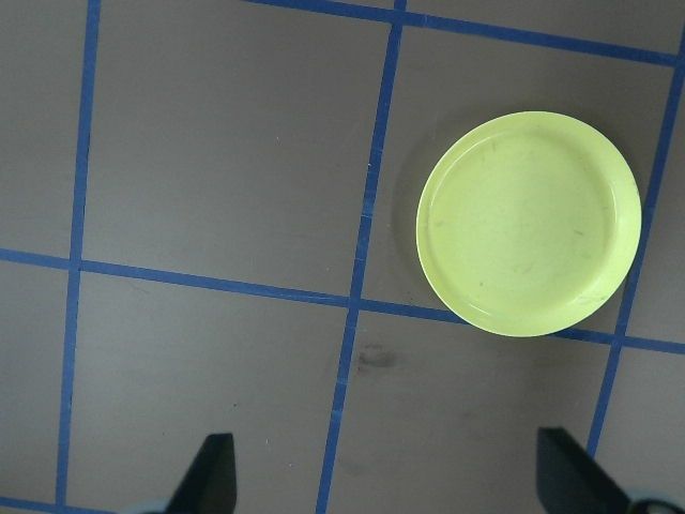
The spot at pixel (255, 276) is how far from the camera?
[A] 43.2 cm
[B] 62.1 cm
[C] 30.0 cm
A
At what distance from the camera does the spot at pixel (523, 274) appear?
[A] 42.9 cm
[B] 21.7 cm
A
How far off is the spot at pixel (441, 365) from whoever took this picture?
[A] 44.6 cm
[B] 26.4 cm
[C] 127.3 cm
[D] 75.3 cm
A
